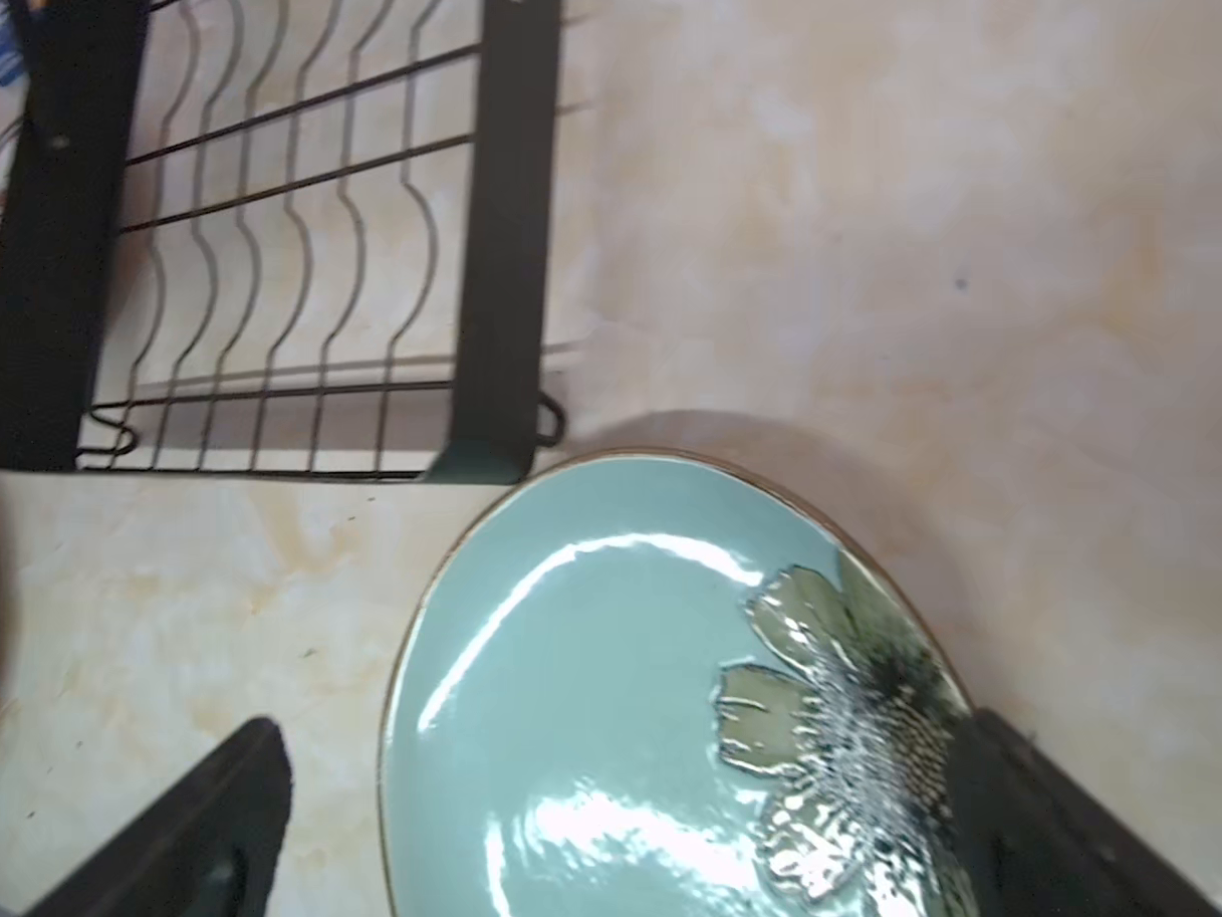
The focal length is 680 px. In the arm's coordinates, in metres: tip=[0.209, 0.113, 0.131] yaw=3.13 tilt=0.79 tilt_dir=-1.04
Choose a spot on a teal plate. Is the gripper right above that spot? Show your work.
Teal plate: pixel (674, 708)
Spot straight below the gripper: (790, 626)
Error right in the image ≈ -0.039 m
Error up in the image ≈ -0.026 m
Image right, in the arm's axes = (cos(yaw), sin(yaw)) = (cos(3.13), sin(3.13)) = (-1.000, 0.012)
Image up, in the arm's axes = (-sin(yaw), cos(yaw)) = (-0.012, -1.000)
Move = error right × image right + error up × image up = -0.039 × (-1.000, 0.012) + (-0.026) × (-0.012, -1.000) = (0.039, 0.026) m
Goal = tip + move = (0.209, 0.113) + (0.039, 0.026) = (0.248, 0.139) m
Length of the move = √(0.039² + 0.026²) = 0.047 m
Lined up (within 0.02 m)? 0.047 ≥ 0.02, so no
